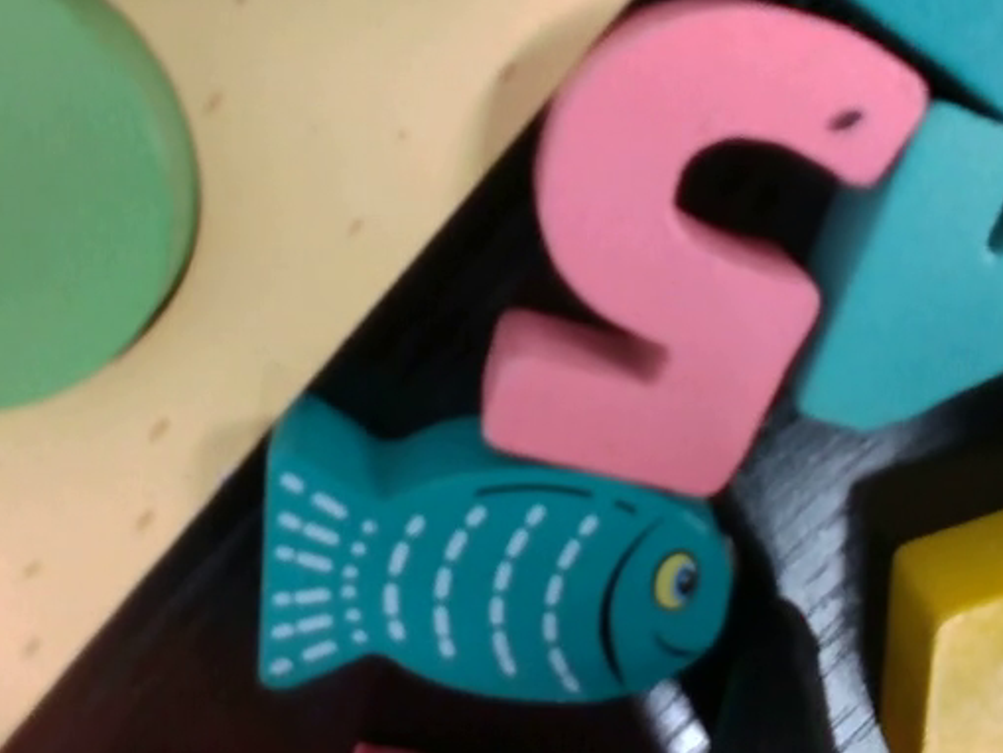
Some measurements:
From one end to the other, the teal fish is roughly 0.04 m.
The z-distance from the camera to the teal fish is 0.10 m.
